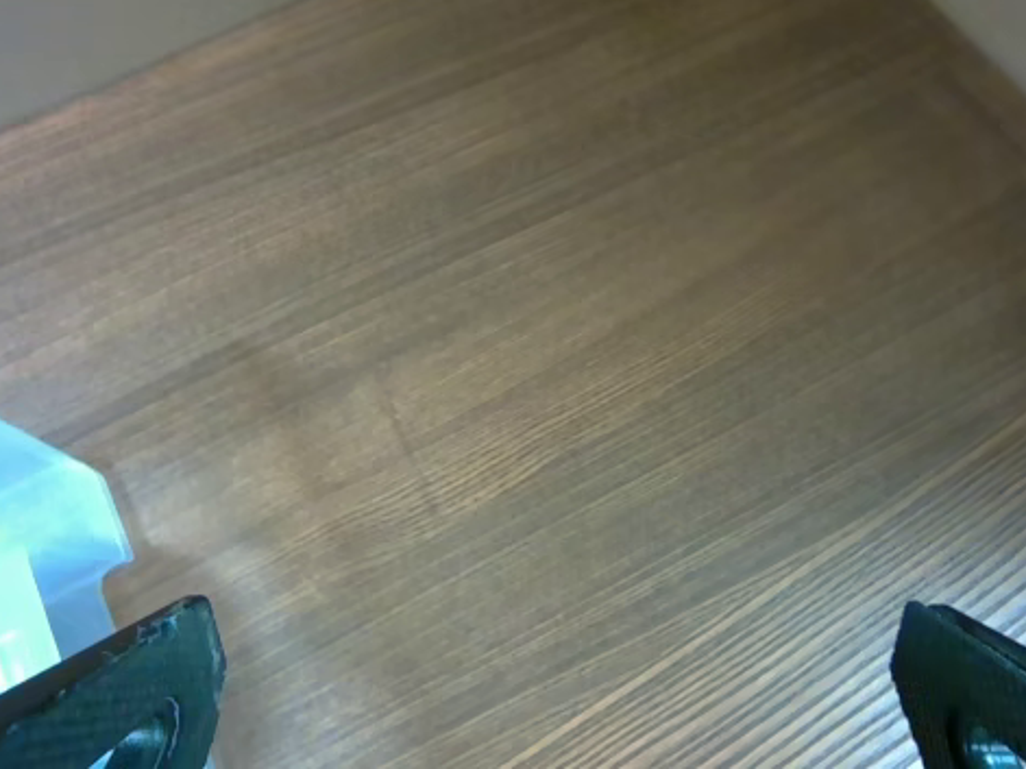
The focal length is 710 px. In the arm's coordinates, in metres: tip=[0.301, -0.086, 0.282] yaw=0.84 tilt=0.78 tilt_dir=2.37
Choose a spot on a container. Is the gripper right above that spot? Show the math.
Container: pixel (3, 526)
Going straight down, the gripper lands at: (554, 631)
Error right in the image ≈ -0.222 m
Error up in the image ≈ 0.036 m
Image right, in the arm's axes = (cos(yaw), sin(yaw)) = (cos(0.84), sin(0.84)) = (0.667, 0.745)
Image up, in the arm's axes = (-sin(yaw), cos(yaw)) = (-0.745, 0.667)
Move = error right * image right + error up * image up = -0.222 * (0.667, 0.745) + 0.036 * (-0.745, 0.667) = (-0.175, -0.141) m
New position = tip + move = (0.301, -0.086) + (-0.175, -0.141) = (0.126, -0.227) m
Distance to move = sqrt((-0.175)^2 + (-0.141)^2) = 0.225 m
Lined up (within 0.02 m)? 0.225 >= 0.02, so no
